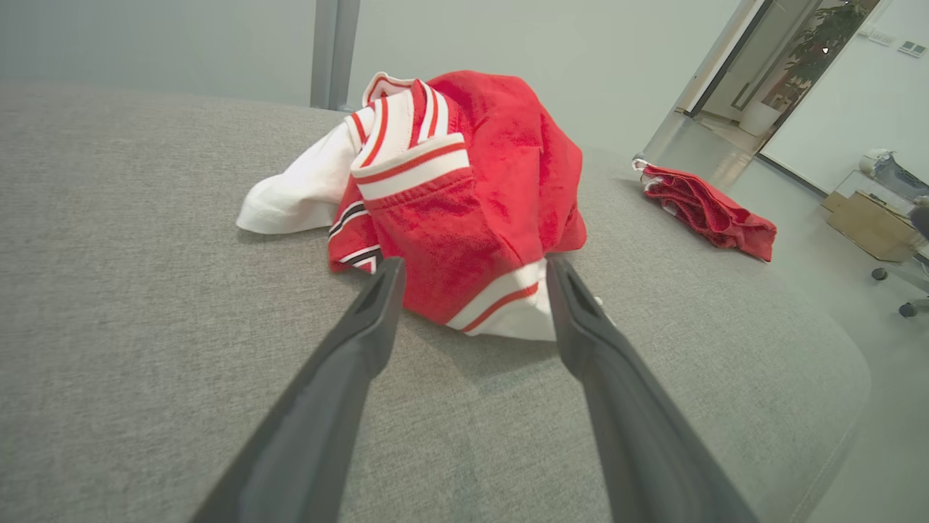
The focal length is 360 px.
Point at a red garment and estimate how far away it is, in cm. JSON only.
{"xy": [734, 227], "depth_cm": 39.0}
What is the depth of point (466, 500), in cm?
14.4
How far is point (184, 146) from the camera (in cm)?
24.0
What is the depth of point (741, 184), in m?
2.54
